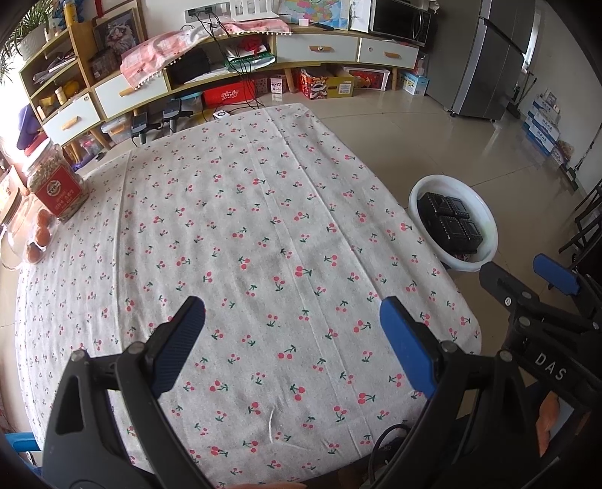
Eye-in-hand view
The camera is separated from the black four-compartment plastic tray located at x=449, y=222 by 30.9 centimeters.
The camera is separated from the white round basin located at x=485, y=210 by 31.8 centimeters.
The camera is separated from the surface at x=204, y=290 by 24.2 centimeters.
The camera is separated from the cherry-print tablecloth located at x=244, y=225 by 28.8 centimeters.
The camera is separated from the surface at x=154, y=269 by 25.4 centimeters.
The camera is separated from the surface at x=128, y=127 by 91.3 centimeters.
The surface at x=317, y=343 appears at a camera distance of 21.1 centimeters.
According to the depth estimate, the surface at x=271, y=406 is 17.7 centimeters from the camera.
